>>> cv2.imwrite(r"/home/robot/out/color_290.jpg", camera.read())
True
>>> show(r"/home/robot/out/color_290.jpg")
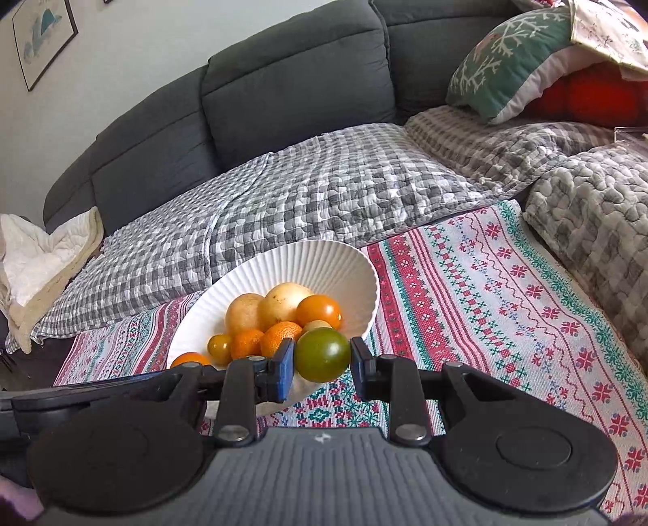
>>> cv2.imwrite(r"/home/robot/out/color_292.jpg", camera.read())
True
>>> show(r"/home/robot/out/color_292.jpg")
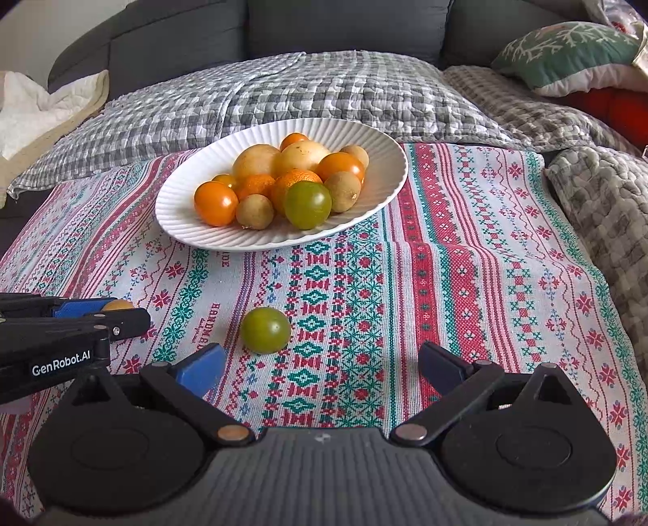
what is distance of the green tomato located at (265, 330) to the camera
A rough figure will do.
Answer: 16 centimeters.
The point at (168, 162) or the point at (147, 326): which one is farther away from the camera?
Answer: The point at (168, 162).
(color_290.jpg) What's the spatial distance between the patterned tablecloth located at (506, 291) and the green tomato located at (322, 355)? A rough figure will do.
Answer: 18 centimeters.
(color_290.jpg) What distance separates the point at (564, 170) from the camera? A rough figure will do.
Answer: 22 centimeters.
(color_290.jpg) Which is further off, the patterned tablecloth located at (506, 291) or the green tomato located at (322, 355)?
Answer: The patterned tablecloth.
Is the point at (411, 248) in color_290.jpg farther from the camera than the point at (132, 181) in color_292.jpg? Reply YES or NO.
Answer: NO.
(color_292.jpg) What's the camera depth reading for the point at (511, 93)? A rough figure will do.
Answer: 37 centimeters.
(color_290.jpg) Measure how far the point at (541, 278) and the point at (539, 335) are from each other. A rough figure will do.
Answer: 7 centimeters.
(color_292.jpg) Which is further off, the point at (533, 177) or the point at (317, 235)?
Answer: The point at (533, 177).
